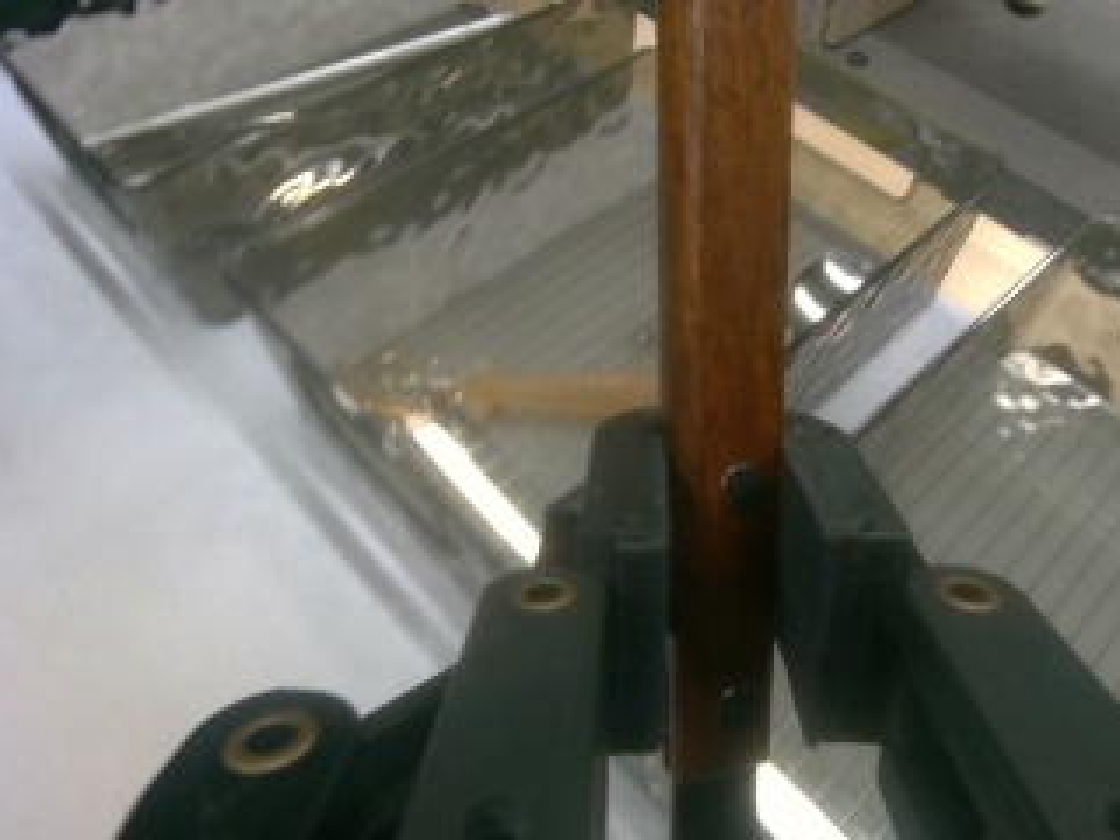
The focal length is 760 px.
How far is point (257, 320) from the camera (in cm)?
24.0
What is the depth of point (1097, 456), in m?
0.319
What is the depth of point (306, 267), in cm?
27.1
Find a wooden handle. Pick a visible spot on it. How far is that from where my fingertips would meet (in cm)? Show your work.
Where the fingertips would meet: pixel (706, 465), depth ≈ 11.2 cm
Wooden handle: pixel (722, 36), depth ≈ 7.3 cm
Forward = object depth - fingertip depth = 7.3 - 11.2 = -3.9 cm
Right of the fingertips ≈ -0.1 cm
Down from the fingertips ≈ -4.4 cm
Distance = sqrt(forward^2 + right^2 + down^2) = sqrt((-3.9)^2 + (-0.1)^2 + (-4.4)^2) = 5.9 cm
